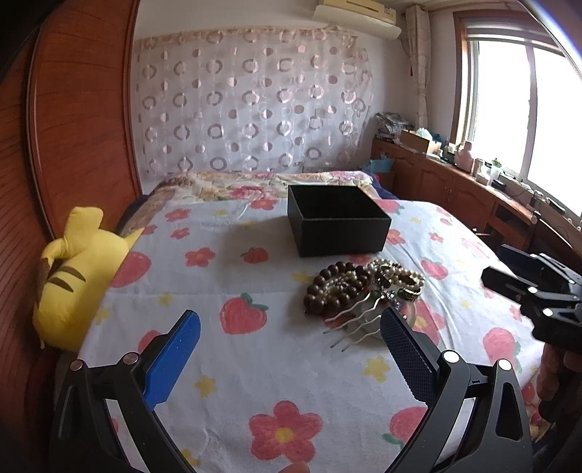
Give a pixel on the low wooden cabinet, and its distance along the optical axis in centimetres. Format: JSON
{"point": [454, 185], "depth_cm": 121}
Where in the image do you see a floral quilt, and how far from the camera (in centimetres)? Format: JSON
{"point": [233, 187], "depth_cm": 123}
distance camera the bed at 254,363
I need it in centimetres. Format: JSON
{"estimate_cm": 18}
